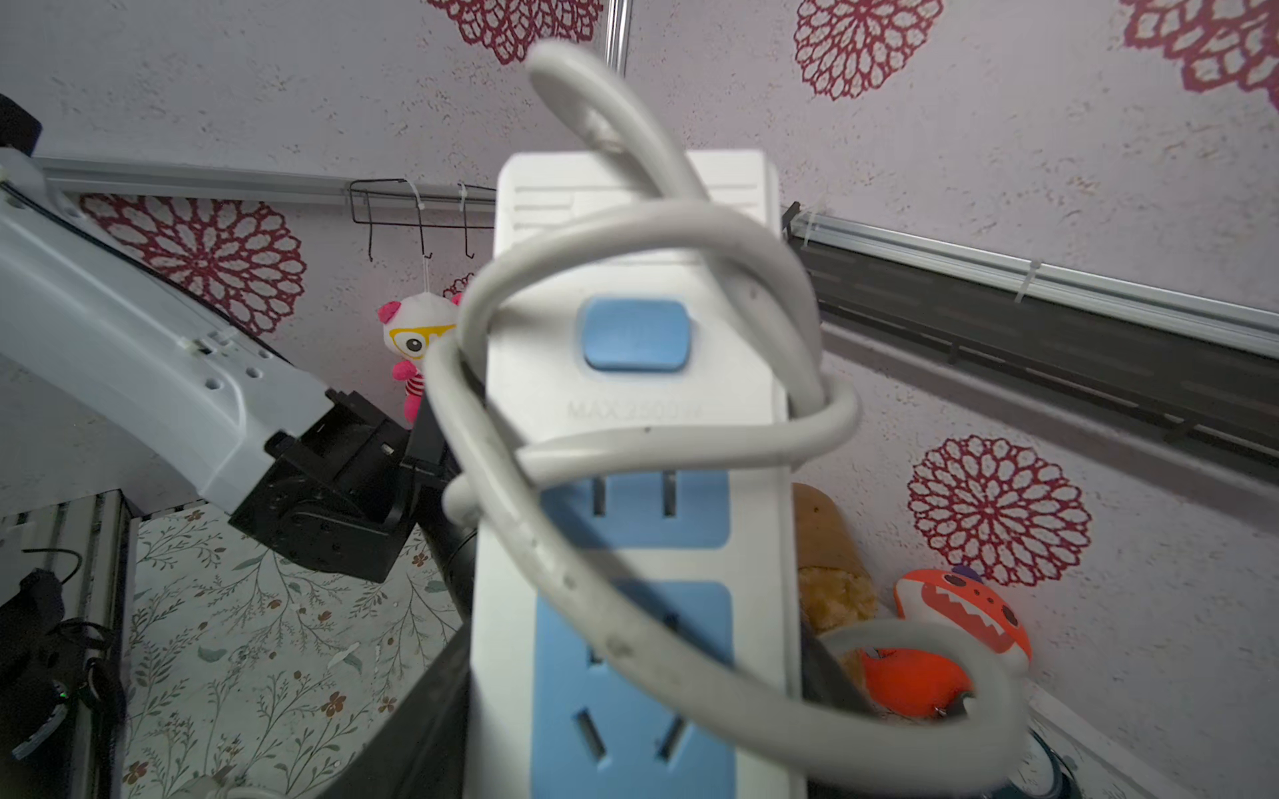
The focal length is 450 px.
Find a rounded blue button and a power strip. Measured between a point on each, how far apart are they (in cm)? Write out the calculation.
Rounded blue button: pixel (636, 335), depth ≈ 8.1 cm
Power strip: pixel (642, 415), depth ≈ 8.0 cm
Offset across the image ≈ 1.3 cm
Depth offset = 8.1 − 8.0 = 0.1 cm
Total distance = √(offset across the image² + depth offset²) = √(1.3² + 0.1²) = 1.3 cm
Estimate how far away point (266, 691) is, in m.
0.411
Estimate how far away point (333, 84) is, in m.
0.575
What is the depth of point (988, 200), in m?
0.471
